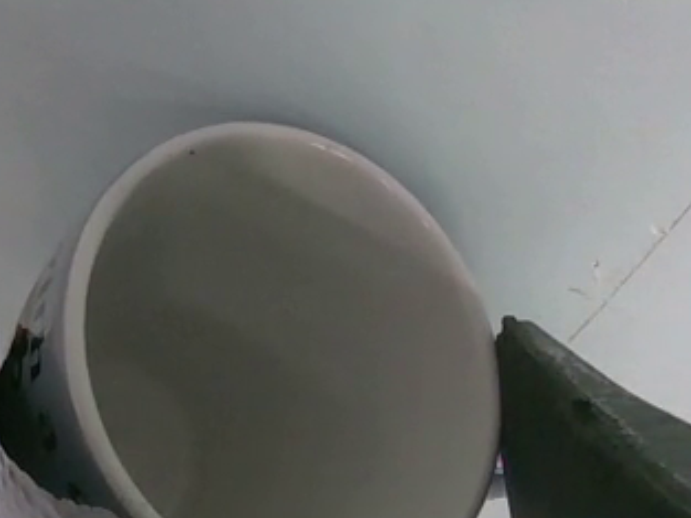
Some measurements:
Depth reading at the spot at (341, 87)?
approximately 0.147m
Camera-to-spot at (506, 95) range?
approximately 0.141m
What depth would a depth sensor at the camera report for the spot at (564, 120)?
approximately 0.141m
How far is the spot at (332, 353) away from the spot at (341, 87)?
approximately 0.042m
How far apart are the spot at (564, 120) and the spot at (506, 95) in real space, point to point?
approximately 0.009m
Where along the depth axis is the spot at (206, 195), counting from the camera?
approximately 0.141m
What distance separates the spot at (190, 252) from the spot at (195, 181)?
approximately 0.016m
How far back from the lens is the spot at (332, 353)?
approximately 0.154m
